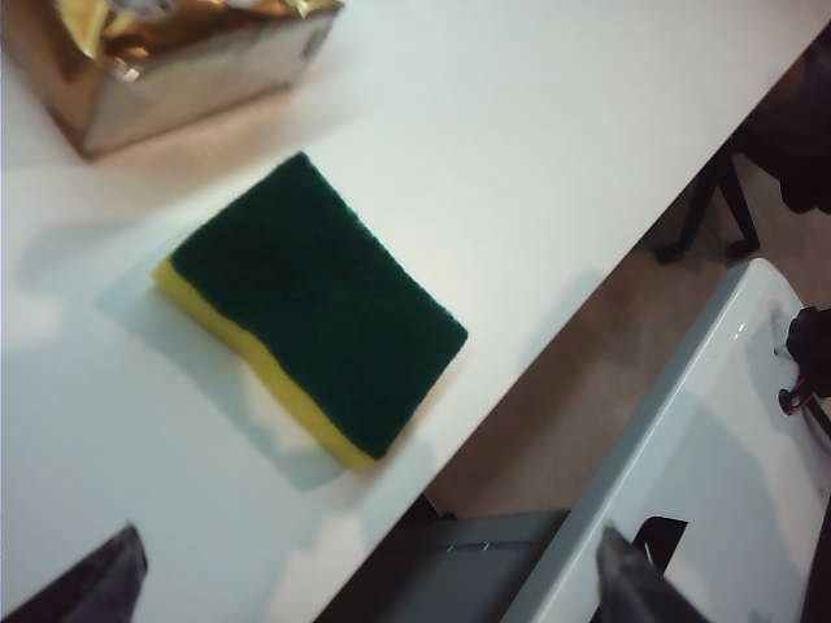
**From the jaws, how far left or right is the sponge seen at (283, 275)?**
4.4 cm left.

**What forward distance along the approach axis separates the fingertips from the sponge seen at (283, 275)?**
12.7 cm.

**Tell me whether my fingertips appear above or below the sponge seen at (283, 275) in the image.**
Below.

